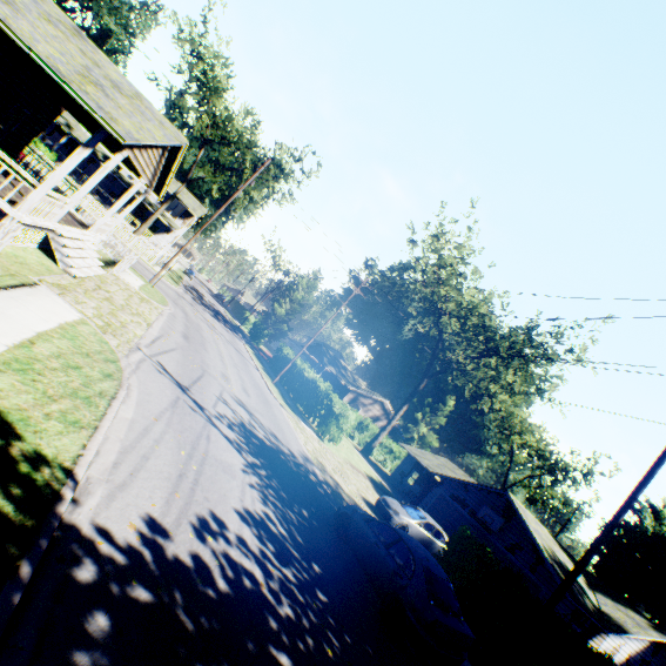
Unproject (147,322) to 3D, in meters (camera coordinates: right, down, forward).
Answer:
(-7.88, -0.45, 15.67)

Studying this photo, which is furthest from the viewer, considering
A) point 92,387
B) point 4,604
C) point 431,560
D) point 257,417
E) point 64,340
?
point 257,417

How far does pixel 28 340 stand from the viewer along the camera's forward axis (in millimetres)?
7035

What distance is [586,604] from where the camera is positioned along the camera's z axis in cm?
2037

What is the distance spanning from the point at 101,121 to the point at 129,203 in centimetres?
4713

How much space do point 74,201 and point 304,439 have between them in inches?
600

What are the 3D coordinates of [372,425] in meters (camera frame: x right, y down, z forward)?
(4.64, 10.95, 44.74)

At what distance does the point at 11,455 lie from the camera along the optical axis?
14.8ft

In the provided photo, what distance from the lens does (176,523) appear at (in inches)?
241

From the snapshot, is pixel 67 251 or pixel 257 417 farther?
pixel 257 417

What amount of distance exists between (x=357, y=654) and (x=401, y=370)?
64.8 m

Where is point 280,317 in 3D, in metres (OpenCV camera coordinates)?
(-10.35, -2.95, 72.48)

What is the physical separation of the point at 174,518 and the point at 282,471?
6991mm

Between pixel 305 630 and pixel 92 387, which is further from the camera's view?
pixel 92 387

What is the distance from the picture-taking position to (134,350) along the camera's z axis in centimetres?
1151

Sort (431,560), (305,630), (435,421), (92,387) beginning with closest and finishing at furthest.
1. (305,630)
2. (92,387)
3. (431,560)
4. (435,421)

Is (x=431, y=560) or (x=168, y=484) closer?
(x=168, y=484)

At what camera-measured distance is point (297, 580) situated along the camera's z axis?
760 cm

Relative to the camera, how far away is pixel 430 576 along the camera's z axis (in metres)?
9.49

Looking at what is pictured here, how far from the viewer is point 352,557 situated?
445 inches

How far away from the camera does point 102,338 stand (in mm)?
10032

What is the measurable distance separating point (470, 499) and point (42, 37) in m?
30.5

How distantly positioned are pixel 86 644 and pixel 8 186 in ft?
47.6
